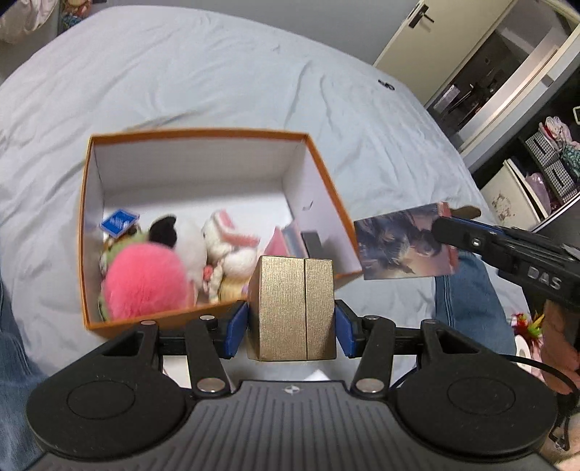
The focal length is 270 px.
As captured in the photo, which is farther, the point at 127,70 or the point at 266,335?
the point at 127,70

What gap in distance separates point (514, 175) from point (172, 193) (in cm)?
203.0

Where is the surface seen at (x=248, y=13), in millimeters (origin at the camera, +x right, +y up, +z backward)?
(-310, 1472, -1263)

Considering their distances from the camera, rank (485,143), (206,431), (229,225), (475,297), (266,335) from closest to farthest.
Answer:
1. (206,431)
2. (266,335)
3. (229,225)
4. (475,297)
5. (485,143)

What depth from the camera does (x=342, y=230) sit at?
329mm

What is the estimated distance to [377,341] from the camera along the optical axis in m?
0.081

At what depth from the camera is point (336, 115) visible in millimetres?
658

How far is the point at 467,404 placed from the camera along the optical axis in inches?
1.82

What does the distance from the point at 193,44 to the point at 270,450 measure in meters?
0.868

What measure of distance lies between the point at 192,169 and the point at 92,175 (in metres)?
0.144

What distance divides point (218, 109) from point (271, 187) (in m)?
0.215

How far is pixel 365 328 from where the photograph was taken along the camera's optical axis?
4.00 inches

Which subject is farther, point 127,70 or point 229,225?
point 127,70

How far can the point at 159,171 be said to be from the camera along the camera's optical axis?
1.075 ft

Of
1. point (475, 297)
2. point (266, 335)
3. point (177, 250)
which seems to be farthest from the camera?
point (475, 297)

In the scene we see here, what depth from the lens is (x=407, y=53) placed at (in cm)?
157.1

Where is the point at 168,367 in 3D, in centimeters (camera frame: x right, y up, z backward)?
(-14.2, -14.0, -25.2)

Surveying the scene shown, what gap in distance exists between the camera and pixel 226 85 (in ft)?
1.759

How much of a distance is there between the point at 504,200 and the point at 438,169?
126.6 centimetres

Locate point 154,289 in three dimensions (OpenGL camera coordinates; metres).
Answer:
(-0.110, -0.038, -0.187)

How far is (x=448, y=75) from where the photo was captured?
1737 mm

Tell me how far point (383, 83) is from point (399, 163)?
0.603 meters

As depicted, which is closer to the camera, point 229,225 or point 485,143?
point 229,225
